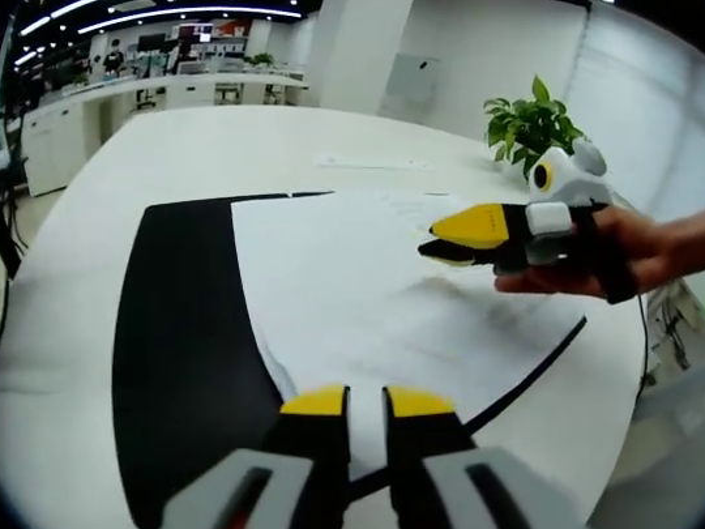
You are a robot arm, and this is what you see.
**Question:** Please tell me whether the black folder at (180,337) or the potted plant at (532,124) is farther from the camera.
**Answer:** the potted plant

**Question:** Need to know if the turned blank page at (349,288) is further from the camera than the surface at (189,85). Write 1 for yes and 0 for no.
**Answer:** 0

**Question:** From this vantage point, how far off is the surface at (364,37)?
**Answer:** about 81.3 inches

**Question:** Measure how much further back the surface at (199,242) is relative to the surface at (528,395).
**Answer:** about 2.3 inches

**Question:** Of the surface at (481,272) and the surface at (319,404), which has the smaller depth?
**Answer:** the surface at (319,404)

**Question:** Could you estimate how far the surface at (385,139) is from the camera?
**Answer:** about 28.1 inches

**Question:** How far would I have to move to get from the turned blank page at (349,288) to the black folder at (180,337) in a straight line?
**Answer:** about 5.5 inches

